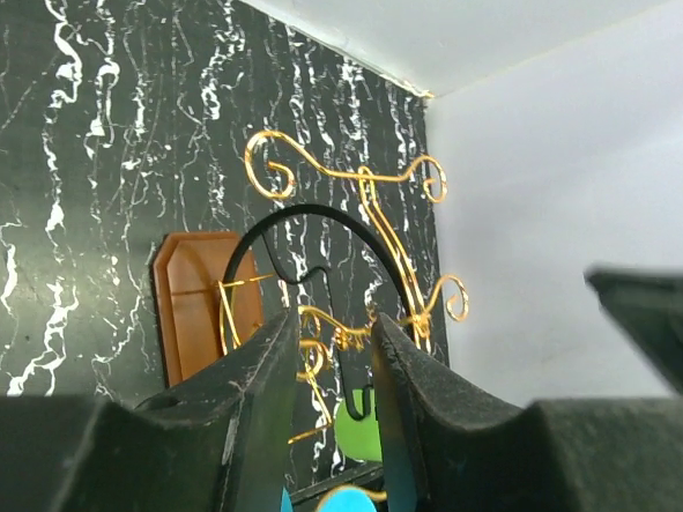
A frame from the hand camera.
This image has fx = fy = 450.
If I'm looking through this camera, how far away is pixel (325, 184)? 73.6 cm.
What distance is pixel (214, 0) from the camera at? 62.7 cm.
depth from camera for pixel (450, 308) 96.5 cm.
Work out which of pixel (277, 464) and pixel (369, 479) is closer to the camera. Pixel (277, 464).
What's the length of the vector from pixel (214, 0) to pixel (325, 184)? 30.3 cm.
From pixel (369, 479), how far is pixel (495, 354)? 36.6 cm.
More than 200 cm between the camera and pixel (519, 188)? No.
